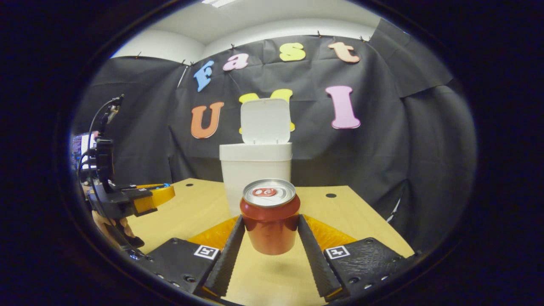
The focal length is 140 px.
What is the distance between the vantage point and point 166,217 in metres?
0.35

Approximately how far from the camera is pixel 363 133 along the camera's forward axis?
0.63 metres

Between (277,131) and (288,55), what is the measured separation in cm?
76.5

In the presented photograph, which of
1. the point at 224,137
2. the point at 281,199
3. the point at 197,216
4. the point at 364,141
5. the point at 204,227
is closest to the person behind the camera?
the point at 281,199

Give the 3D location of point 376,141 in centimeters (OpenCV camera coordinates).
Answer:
(60.4, -11.0, 61.7)

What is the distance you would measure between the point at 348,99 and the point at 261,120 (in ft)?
1.75

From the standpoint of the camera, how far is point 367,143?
25.12 inches

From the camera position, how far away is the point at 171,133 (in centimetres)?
94.5

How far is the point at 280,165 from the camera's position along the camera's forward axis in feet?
1.12

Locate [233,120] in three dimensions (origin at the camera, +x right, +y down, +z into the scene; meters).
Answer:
(-0.264, -0.284, 0.848)

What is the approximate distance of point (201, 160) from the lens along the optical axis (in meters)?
0.92

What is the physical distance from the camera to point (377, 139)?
615 mm

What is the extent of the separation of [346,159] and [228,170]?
0.64m

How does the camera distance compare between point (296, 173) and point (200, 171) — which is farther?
point (200, 171)

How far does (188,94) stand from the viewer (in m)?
0.92

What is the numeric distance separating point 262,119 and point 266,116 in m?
0.02

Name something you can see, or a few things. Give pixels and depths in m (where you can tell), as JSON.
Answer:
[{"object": "pop can", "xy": [269, 221], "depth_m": 0.102}, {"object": "bright ceiling light", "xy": [217, 2]}]

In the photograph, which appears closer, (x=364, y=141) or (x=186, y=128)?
(x=364, y=141)
